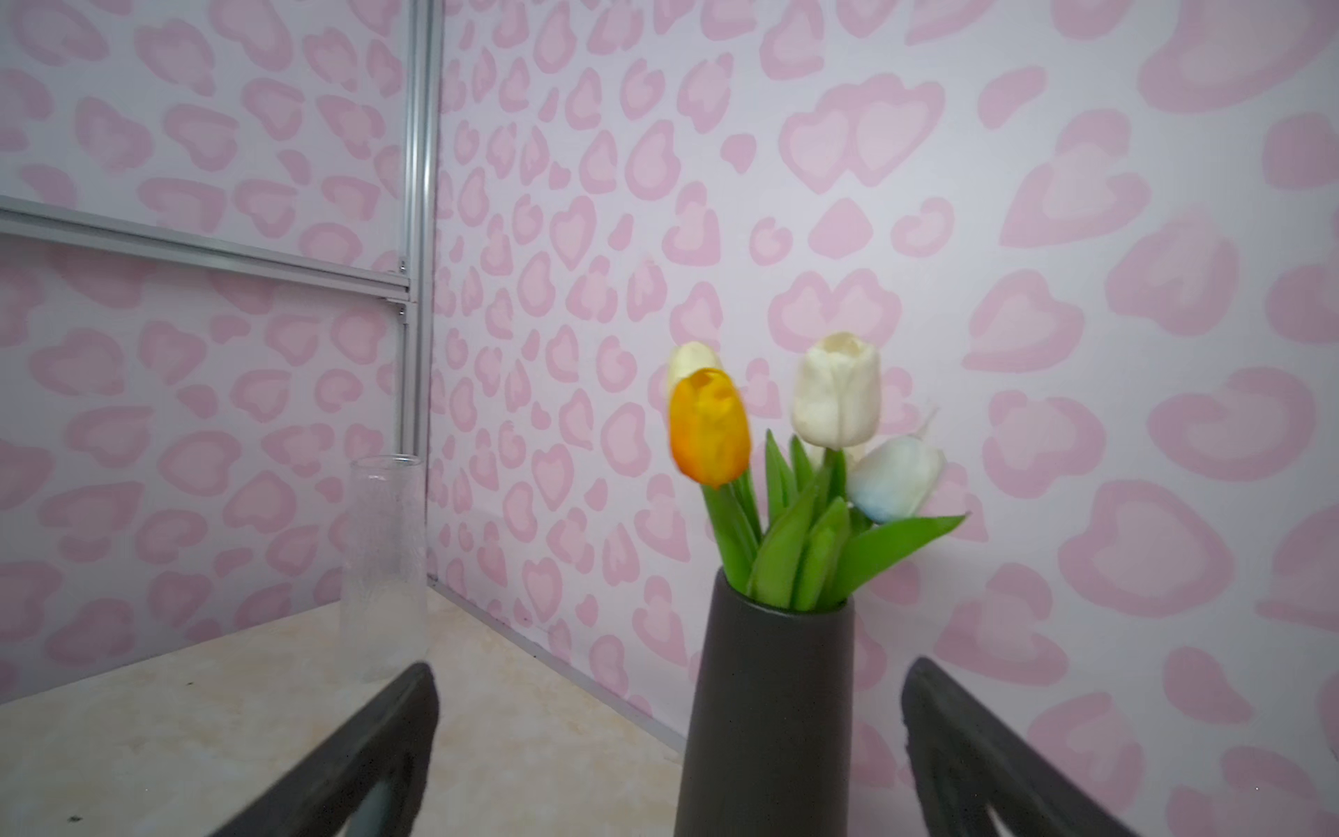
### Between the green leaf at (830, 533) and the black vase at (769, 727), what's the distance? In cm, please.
9.3 centimeters.

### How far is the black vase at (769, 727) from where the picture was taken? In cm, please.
21.8 centimeters.

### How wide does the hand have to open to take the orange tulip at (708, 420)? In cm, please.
3.0 centimeters.

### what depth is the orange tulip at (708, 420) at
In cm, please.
17.3 centimeters.

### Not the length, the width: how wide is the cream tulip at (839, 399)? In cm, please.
3.2 centimeters.

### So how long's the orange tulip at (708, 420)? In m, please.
0.043 meters.

